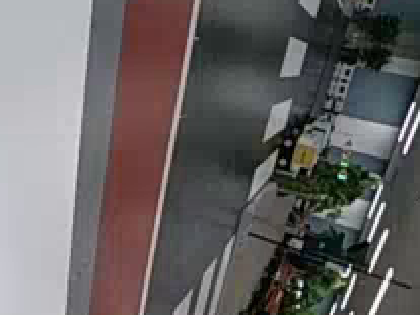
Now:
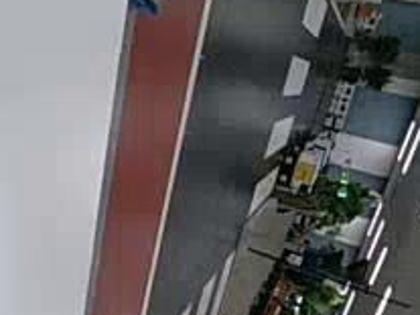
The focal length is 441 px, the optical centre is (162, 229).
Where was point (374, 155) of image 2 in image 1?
[374, 137]
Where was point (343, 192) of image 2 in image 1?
[344, 174]
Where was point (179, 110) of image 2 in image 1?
[174, 94]
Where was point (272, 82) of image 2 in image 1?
[269, 65]
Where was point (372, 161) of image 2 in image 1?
[372, 143]
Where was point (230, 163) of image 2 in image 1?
[228, 147]
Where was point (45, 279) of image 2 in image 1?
[21, 256]
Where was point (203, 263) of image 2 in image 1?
[203, 247]
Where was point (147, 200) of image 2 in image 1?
[143, 185]
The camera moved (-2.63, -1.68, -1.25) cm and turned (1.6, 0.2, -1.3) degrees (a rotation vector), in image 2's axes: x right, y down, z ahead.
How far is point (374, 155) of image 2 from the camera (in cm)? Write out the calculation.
In image 1: (374, 137)
Lens distortion: small
Corrected for the turn = (374, 137) rotated by (-1.6, -0.2, 1.3) degrees = (373, 155)
Parallax in x = 373 − 374 = -1 px, too small to triangulate
Estimated depth ≈ 1378.7 cm
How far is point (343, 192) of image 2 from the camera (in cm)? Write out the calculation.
In image 1: (344, 174)
Lens distortion: small
Corrected for the turn = (344, 174) rotated by (-1.6, -0.2, 1.3) degrees = (343, 191)
Parallax in y = 191 − 192 = -1 px, too small to triangulate
Estimated depth ≈ 889.6 cm
